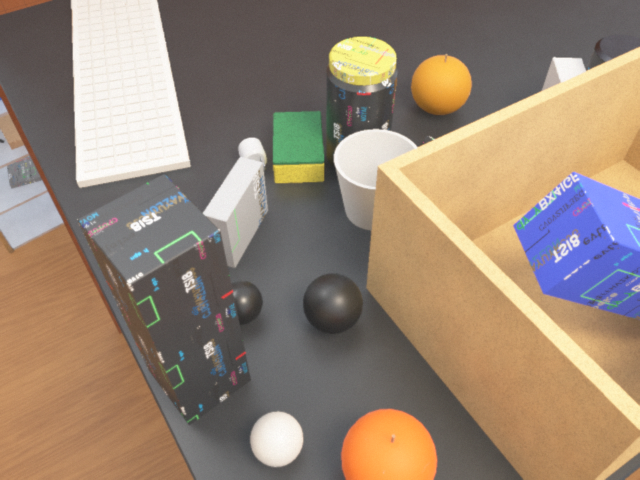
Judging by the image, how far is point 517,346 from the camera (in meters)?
0.420

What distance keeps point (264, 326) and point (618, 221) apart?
12.75 inches

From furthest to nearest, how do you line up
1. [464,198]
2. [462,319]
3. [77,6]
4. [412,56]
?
[77,6]
[412,56]
[464,198]
[462,319]

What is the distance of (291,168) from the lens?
0.694 metres

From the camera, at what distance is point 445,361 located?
52.9cm

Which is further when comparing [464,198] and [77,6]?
[77,6]

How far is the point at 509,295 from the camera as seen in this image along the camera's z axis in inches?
15.96

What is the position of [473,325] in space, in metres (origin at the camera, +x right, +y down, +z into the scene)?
(0.117, 0.065, 0.460)

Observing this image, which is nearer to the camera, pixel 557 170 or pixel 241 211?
pixel 241 211

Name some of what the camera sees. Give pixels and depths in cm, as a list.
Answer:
- charger (252, 150): 70.1 cm
- box (239, 207): 60.0 cm

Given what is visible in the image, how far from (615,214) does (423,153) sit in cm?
15.2

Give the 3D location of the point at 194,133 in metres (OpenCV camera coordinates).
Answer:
(-0.160, -0.136, 0.771)

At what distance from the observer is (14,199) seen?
176.1cm

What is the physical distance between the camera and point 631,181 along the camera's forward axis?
27.85 inches

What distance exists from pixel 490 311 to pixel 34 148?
1.969ft

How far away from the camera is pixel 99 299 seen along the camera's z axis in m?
1.720

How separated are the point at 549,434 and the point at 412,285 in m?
0.159

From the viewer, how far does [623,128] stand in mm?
670
